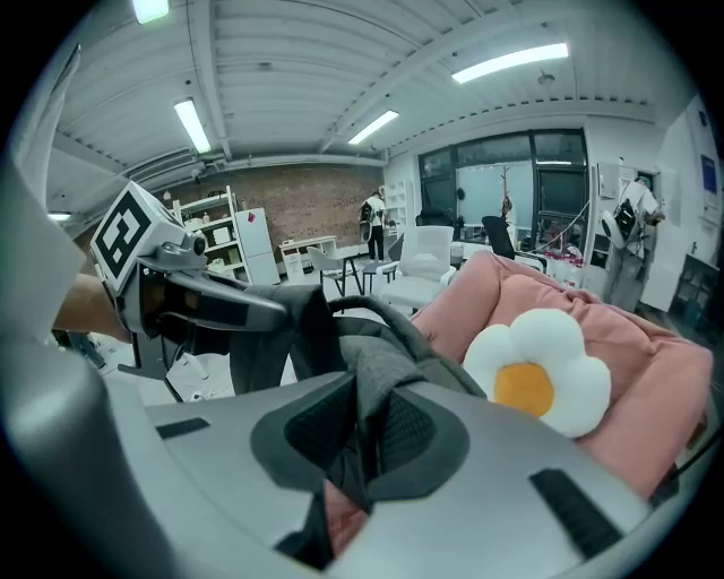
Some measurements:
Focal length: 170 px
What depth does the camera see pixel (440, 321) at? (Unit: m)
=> 0.46 meters
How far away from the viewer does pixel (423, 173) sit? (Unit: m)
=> 3.75 meters
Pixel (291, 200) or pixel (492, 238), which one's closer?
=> Pixel (492, 238)
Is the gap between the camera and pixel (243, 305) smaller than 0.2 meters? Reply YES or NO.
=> YES
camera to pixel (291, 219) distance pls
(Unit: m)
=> 3.56 meters
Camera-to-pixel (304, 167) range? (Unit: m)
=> 3.36 meters
